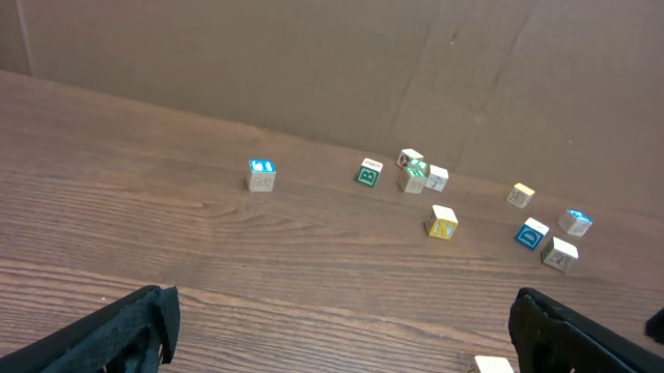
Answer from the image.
<question>How much further away from here is the spot at pixel x=620, y=63 than the spot at pixel x=563, y=247? (in centimeters)</question>
<answer>Close to 11.5 centimetres.</answer>
<question>I'd like to know which is nearer the camera: the spot at pixel x=173, y=176 or the spot at pixel x=444, y=86.</question>
<answer>The spot at pixel x=173, y=176, by the look of it.</answer>
<question>From where the camera stands, is the spot at pixel x=298, y=138 or the spot at pixel x=158, y=280 closer?</question>
<answer>The spot at pixel x=158, y=280, by the look of it.</answer>
<question>Compute the depth of the spot at pixel x=0, y=265 in camera coordinates. (in centimeters)</question>
<answer>I'd estimate 25.8 centimetres.</answer>
<question>Could you tell me how far apart the spot at pixel x=298, y=138 and the spot at pixel x=444, y=86 really are? (in centimeters)</question>
<answer>roughly 27.0 centimetres</answer>
<question>What is the direct line distance between the spot at pixel x=0, y=265 and the spot at pixel x=620, y=63? (in centimeters)</question>
<answer>Approximately 84.6 centimetres.</answer>
